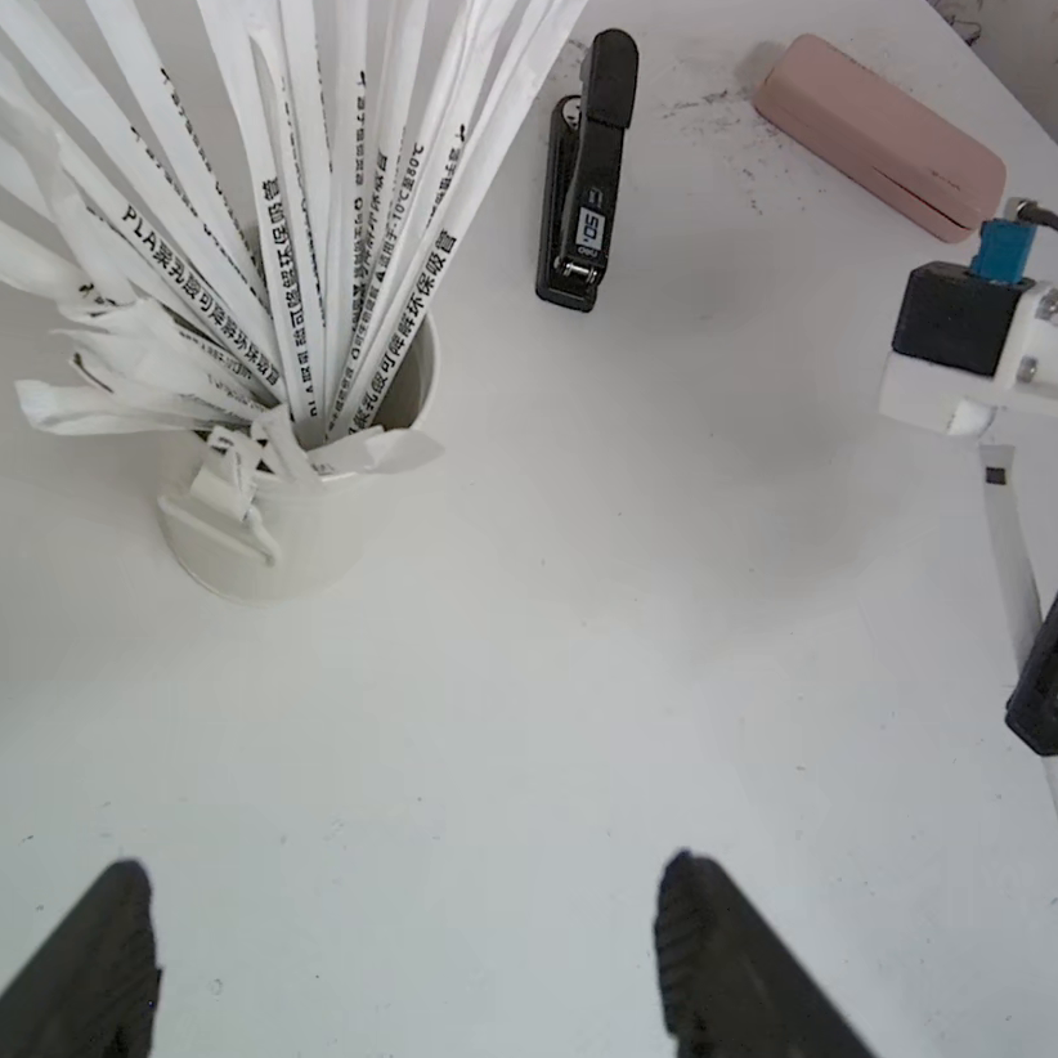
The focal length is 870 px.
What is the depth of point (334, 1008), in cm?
29.2
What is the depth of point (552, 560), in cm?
39.0
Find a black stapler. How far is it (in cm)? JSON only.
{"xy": [587, 130], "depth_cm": 46.2}
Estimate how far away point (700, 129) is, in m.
0.562
